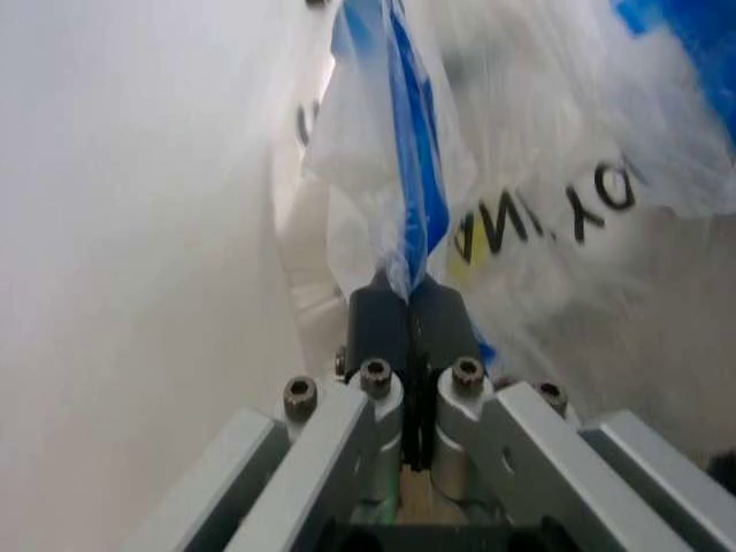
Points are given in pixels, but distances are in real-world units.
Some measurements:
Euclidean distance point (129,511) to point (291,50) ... 48.2 cm
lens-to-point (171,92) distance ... 33.6 cm
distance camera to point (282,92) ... 37.3 cm
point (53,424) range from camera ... 40.8 cm
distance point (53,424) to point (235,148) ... 30.5 cm
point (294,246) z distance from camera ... 39.9 cm
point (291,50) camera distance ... 36.2 cm
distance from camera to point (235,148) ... 37.6 cm
